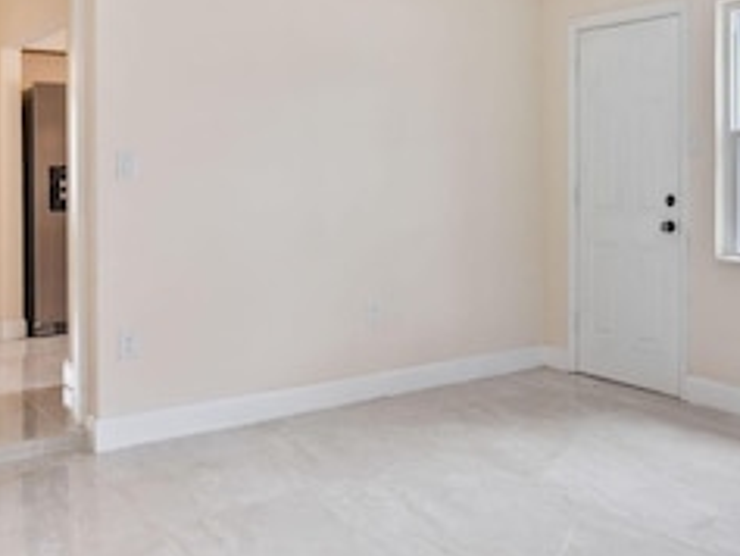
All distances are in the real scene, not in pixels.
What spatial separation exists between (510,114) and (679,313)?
1.58 meters

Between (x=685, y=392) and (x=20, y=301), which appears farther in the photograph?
(x=20, y=301)

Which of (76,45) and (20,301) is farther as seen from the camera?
(20,301)

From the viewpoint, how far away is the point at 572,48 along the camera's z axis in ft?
17.2

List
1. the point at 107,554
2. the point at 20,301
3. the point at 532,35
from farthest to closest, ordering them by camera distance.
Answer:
the point at 20,301 > the point at 532,35 > the point at 107,554

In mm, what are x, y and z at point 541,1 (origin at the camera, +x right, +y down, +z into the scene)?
(1043, -1691, 5451)

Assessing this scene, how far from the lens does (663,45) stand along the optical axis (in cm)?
465

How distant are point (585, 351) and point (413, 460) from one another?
1715 millimetres

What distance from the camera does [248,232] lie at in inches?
187

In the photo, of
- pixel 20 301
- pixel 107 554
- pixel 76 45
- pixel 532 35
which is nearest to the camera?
pixel 107 554

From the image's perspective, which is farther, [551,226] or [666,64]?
[551,226]

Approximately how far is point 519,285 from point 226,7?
2311 millimetres

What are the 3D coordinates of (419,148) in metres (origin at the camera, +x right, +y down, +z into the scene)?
(0.29, -0.73, 5.18)

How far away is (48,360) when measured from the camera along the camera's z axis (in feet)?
20.4

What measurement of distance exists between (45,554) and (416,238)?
246 centimetres

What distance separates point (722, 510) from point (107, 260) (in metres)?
2.79

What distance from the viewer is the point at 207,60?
4.54 m

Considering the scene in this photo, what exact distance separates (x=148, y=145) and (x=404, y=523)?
2.10 m

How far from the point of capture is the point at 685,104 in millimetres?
4540

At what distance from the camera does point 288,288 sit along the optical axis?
4.87 meters

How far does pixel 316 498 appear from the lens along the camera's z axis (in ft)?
12.3

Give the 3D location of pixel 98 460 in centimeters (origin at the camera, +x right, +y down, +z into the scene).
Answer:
(-109, 74, 439)

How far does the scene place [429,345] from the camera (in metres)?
5.33
